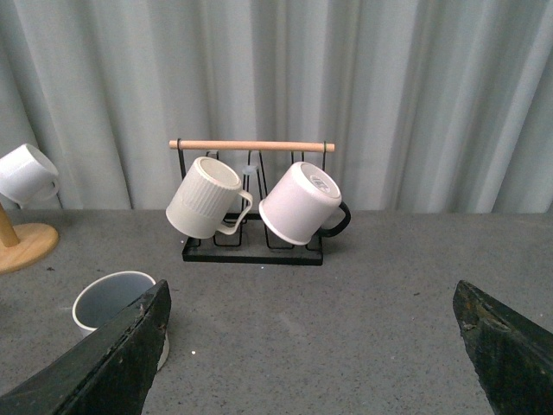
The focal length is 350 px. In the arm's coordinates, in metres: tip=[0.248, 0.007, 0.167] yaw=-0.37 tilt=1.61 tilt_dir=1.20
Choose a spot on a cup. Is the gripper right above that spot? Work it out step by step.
Cup: at (208, 190)
Going straight down, the gripper lands: below the picture
Error right in the picture ≈ -0.106 m
Error up in the picture ≈ 0.348 m
Picture right, in the arm's axes = (cos(yaw), sin(yaw)) = (cos(-0.37), sin(-0.37)) = (0.932, -0.362)
Picture up, in the arm's axes = (-sin(yaw), cos(yaw)) = (0.362, 0.932)
Move = error right · picture right + error up · picture up = -0.106 · (0.932, -0.362) + 0.348 · (0.362, 0.932) = (0.027, 0.363) m
Goal = tip + move = (0.248, 0.007) + (0.027, 0.363) = (0.275, 0.370) m
Distance to move = √(0.027² + 0.363²) = 0.364 m
Lined up (within 0.02 m)? 0.364 ≥ 0.02, so no
